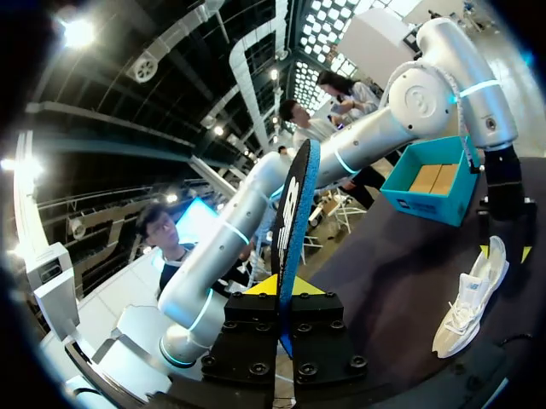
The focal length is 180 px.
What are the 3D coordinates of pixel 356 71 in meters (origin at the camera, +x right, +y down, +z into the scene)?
(2.520, -4.912, 4.592)

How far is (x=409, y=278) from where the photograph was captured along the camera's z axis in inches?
17.42

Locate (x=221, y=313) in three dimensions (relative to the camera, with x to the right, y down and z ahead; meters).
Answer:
(-0.136, 0.222, 0.321)

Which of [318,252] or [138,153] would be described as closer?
[318,252]

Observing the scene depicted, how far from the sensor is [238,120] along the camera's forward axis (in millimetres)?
6178

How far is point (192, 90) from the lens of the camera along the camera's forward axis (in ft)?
11.727

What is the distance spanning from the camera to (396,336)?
0.335 metres

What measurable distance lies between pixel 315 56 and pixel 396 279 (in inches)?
293.93

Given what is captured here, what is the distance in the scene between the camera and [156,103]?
2.924 m

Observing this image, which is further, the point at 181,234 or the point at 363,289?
the point at 181,234

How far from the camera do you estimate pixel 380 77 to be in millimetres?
4064

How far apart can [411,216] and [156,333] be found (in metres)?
2.942

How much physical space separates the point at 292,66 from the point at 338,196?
20.785 ft

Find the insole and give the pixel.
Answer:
[294, 214]

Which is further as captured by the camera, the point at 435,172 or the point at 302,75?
the point at 302,75

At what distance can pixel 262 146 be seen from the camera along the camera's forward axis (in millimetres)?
7118

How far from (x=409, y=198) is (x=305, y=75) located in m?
7.241

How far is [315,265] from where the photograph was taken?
262.0 centimetres
